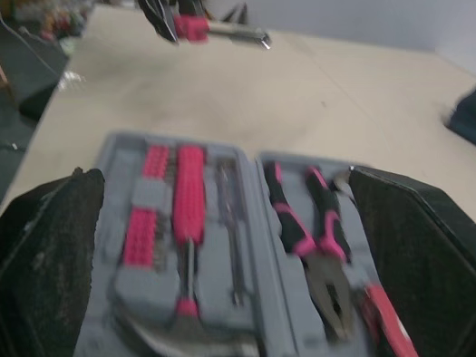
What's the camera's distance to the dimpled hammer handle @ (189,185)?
Approx. 0.260 m.
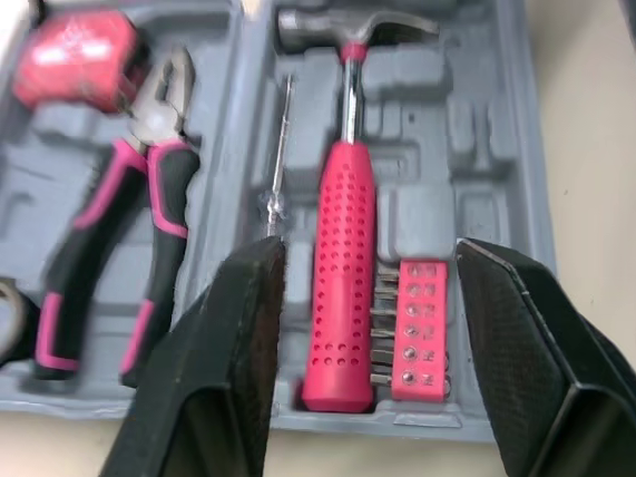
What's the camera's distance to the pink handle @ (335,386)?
Approx. 0.139 m.
